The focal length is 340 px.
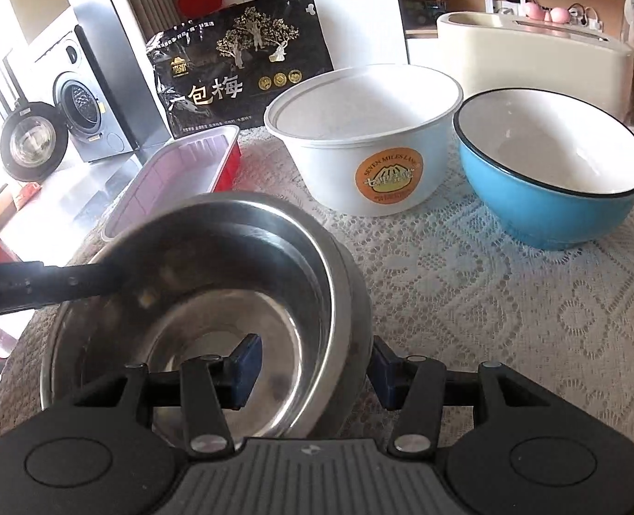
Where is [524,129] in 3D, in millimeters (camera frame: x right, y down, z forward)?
(162, -99, 220)

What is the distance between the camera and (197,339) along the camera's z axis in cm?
16.9

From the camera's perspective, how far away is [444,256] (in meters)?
0.22

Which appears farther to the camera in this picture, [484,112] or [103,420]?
[484,112]

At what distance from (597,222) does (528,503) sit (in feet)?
0.55

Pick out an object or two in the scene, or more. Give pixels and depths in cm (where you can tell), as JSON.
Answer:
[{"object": "white paper bowl", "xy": [367, 138], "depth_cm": 19.1}, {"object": "blue bowl", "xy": [547, 166], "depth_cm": 21.6}, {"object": "steel bowl", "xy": [214, 309], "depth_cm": 17.2}, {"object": "lace-covered worktop", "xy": [492, 300]}]

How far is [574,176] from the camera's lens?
0.20m

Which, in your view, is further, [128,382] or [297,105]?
[297,105]

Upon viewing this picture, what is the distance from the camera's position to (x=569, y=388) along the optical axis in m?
0.14

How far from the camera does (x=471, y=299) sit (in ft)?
0.63

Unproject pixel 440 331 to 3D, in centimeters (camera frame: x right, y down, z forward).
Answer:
(7.0, 4.2, 18.4)

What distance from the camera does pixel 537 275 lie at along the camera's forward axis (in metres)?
0.19

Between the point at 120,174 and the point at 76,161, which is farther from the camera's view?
the point at 76,161

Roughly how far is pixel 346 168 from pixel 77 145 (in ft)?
7.72

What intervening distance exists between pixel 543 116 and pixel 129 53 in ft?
5.55

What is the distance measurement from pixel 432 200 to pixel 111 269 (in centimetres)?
22.6

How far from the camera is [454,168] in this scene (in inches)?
11.04

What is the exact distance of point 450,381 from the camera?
85 mm
